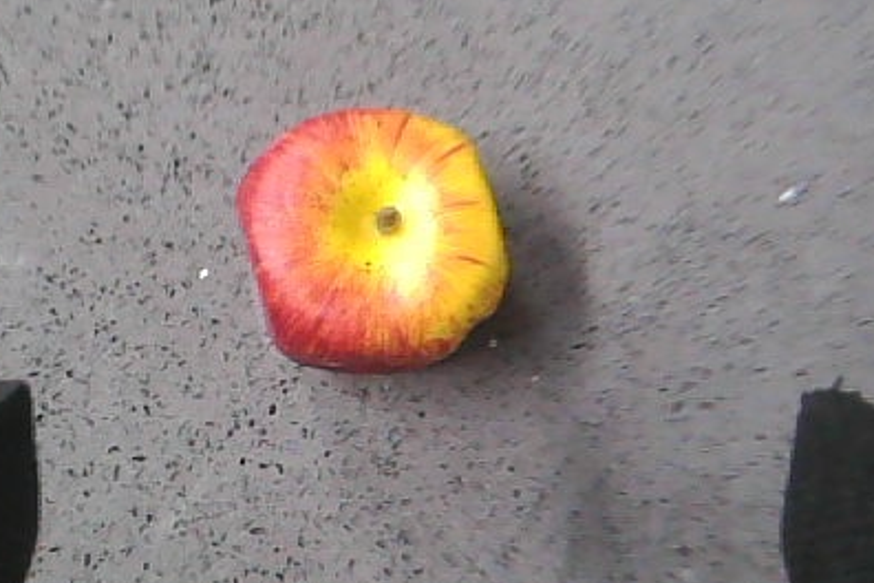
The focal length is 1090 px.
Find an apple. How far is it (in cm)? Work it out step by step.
Pixel: (374, 239)
Opposite edges: (343, 111), (409, 368)
Apparent span = √((409 - 343)² + (368 - 111)²) = 265 px
Actual span ≈ 6.3 cm
Depth = focal length × actual span / apparent span = 1090 × 6.3 / 265 = 25.9 cm
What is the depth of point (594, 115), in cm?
33.8
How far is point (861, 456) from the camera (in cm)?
10.0
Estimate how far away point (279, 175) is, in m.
0.26
